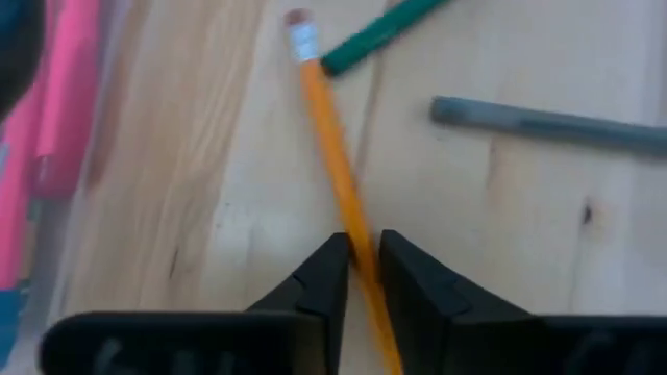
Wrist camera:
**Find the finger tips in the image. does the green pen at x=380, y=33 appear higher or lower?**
higher

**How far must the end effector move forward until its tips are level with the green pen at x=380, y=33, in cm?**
1.3

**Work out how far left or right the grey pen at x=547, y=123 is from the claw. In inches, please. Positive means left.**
-2.0

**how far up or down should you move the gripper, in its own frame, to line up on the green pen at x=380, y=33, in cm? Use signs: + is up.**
6.5

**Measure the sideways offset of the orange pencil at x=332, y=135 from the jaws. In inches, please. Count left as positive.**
0.4

